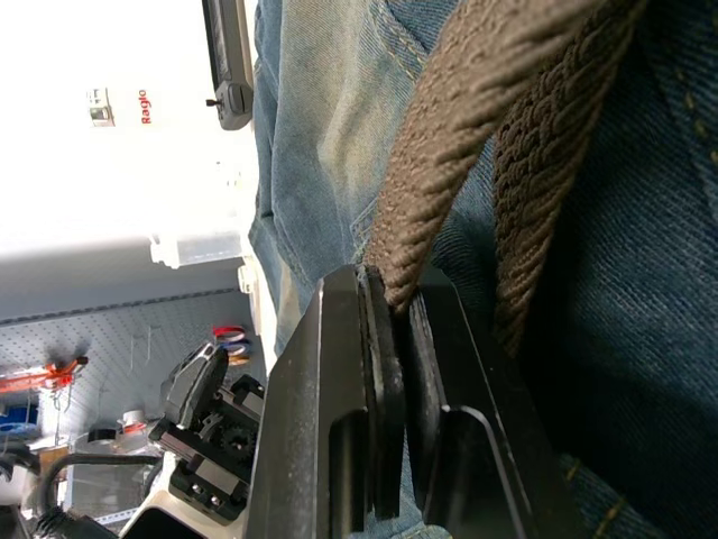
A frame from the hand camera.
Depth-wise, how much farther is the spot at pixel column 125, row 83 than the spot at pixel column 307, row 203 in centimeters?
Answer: 40.6 centimeters
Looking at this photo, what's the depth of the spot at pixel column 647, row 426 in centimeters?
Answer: 7.6 centimeters
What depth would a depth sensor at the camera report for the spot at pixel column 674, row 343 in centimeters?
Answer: 7.2 centimeters
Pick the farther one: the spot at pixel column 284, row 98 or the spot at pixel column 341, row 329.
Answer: the spot at pixel column 284, row 98
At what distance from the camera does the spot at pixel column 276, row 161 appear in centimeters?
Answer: 25.9 centimeters
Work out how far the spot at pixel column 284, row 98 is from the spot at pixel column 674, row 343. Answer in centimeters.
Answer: 21.3 centimeters
